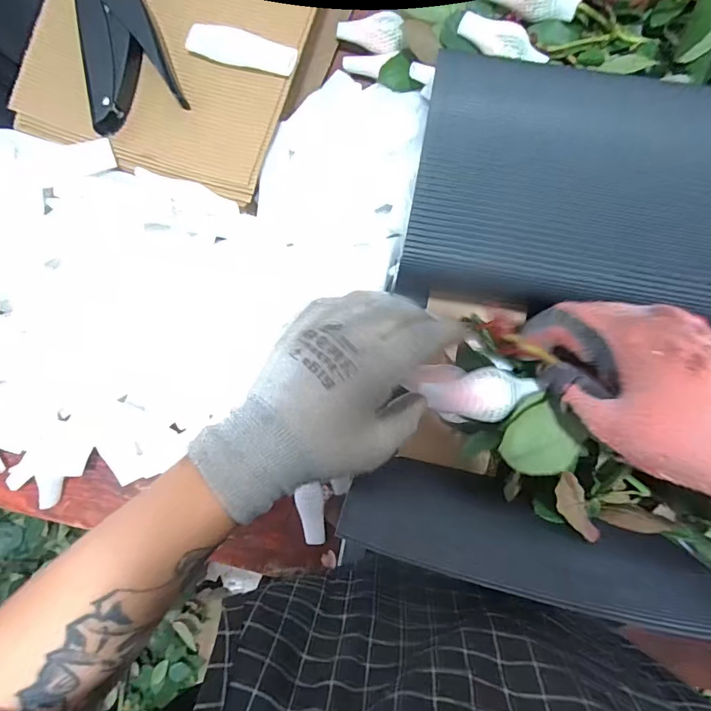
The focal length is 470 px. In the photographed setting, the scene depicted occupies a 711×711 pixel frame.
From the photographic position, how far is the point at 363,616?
24.7cm

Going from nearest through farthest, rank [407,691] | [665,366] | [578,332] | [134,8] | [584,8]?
[407,691]
[665,366]
[578,332]
[134,8]
[584,8]

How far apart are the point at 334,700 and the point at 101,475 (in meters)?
0.363

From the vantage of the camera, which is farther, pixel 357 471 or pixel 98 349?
pixel 98 349

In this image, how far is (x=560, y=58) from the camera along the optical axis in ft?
1.366

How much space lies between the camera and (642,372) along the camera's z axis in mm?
219

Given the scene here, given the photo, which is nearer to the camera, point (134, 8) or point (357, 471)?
point (357, 471)

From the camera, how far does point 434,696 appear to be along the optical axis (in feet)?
0.606

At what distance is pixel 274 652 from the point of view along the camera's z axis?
208 millimetres

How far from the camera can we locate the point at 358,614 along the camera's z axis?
24.8 cm

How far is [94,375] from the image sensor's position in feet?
1.373

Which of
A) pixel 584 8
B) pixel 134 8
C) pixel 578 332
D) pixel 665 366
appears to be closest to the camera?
pixel 665 366

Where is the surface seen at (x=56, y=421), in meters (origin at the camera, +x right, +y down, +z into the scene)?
(-0.271, 0.060, 0.429)

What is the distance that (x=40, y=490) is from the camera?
0.428 m

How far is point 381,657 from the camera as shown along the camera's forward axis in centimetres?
21.9

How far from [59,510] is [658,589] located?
48.8cm

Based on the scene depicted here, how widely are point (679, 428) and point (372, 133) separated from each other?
0.323 m

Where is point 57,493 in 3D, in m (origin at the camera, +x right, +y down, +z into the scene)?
(-0.279, 0.129, 0.443)

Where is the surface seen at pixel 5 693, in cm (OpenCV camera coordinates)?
(-16.9, 16.3, 22.8)

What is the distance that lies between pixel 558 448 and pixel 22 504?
48.3 centimetres

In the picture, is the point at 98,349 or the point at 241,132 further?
the point at 98,349

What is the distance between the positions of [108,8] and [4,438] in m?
0.382

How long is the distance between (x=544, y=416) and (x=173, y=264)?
0.306 meters
